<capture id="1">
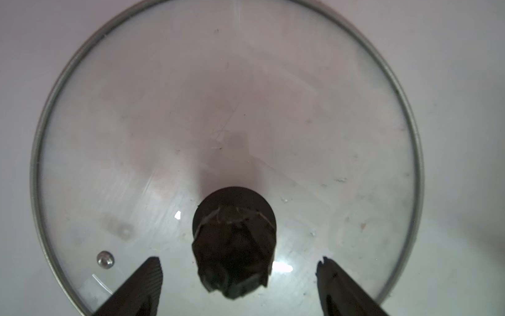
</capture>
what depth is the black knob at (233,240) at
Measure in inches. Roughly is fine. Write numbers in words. Three inches
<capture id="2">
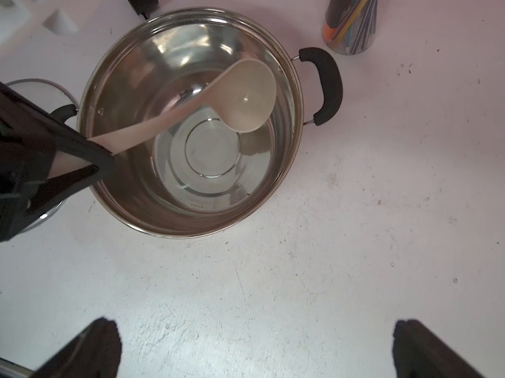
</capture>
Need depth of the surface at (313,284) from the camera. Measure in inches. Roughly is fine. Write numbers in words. Fifteen inches
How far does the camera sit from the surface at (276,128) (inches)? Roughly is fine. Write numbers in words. Sixteen inches
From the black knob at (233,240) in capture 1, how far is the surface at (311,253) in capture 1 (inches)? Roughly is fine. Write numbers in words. Three inches
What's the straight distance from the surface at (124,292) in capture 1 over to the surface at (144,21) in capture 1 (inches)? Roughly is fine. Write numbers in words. Five inches
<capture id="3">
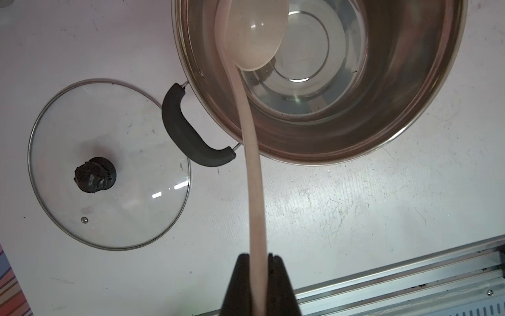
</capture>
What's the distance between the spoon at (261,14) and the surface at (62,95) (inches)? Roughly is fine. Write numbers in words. Twelve inches
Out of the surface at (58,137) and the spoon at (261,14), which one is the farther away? The surface at (58,137)
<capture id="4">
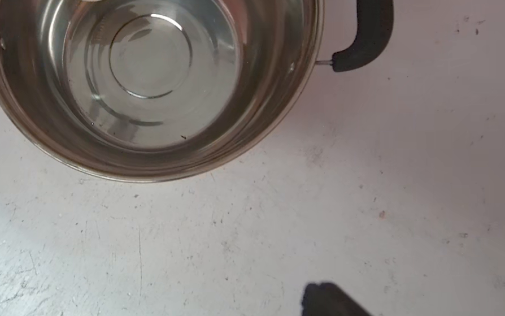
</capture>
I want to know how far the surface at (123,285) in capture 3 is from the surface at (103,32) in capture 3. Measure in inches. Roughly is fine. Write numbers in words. Fifteen inches
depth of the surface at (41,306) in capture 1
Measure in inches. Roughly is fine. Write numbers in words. Six inches
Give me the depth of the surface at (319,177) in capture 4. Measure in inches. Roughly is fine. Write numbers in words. Sixteen inches
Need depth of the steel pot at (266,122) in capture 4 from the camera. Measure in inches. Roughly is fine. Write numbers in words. Eleven inches
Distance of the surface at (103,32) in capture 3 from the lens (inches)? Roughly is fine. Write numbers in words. Twelve inches
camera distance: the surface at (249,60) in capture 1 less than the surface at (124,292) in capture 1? No
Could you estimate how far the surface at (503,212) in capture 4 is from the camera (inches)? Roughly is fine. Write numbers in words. Seventeen inches
